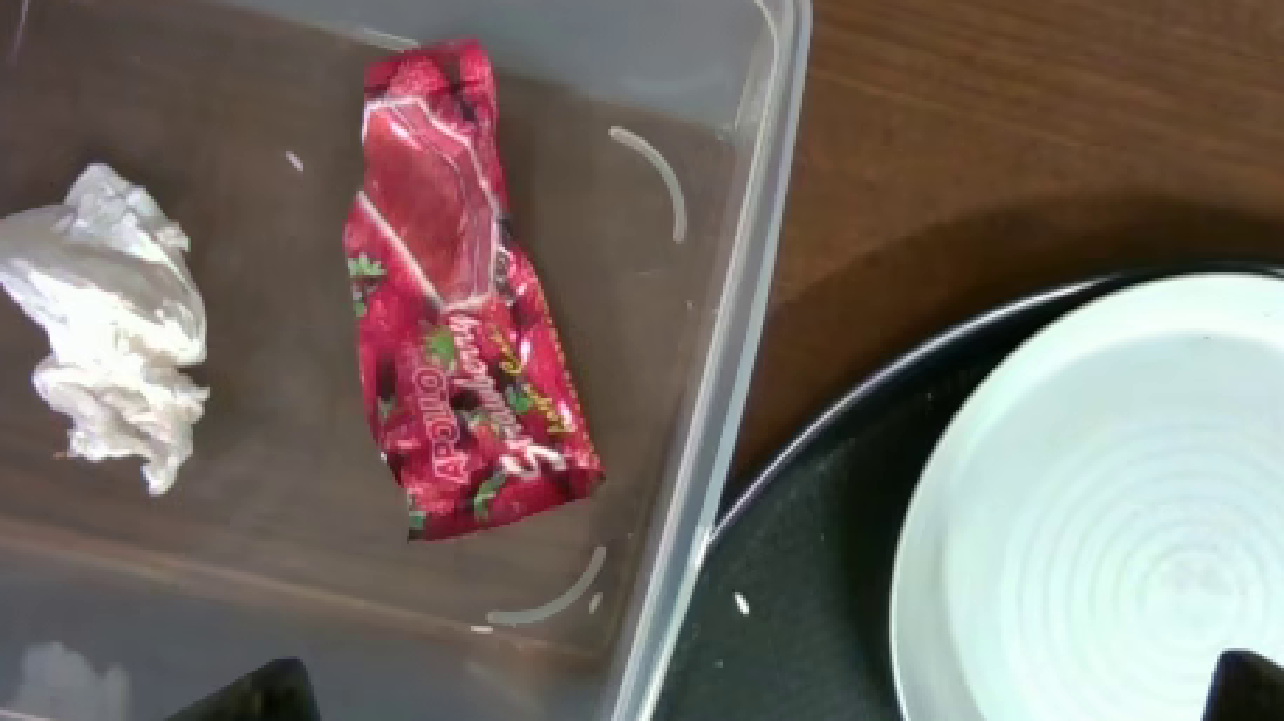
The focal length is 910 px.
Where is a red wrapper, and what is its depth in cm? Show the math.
Pixel: (472, 405)
Opposite edges: (379, 63), (506, 523)
Size in the image = √((506 - 379)² + (523 - 63)²) = 477 px
Actual size ≈ 13.0 cm
Distance from the camera = focal length × actual size / size in the image = 910 × 13.0 / 477 = 24.8 cm
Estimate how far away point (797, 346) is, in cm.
27.1
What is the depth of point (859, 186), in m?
0.273
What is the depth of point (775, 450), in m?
0.255
